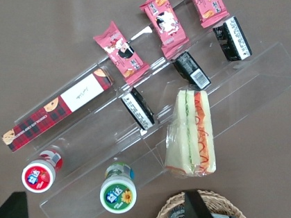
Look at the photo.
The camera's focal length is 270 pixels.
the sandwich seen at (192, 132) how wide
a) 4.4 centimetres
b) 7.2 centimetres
b
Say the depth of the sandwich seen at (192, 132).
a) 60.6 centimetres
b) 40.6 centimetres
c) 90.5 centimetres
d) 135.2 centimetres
b
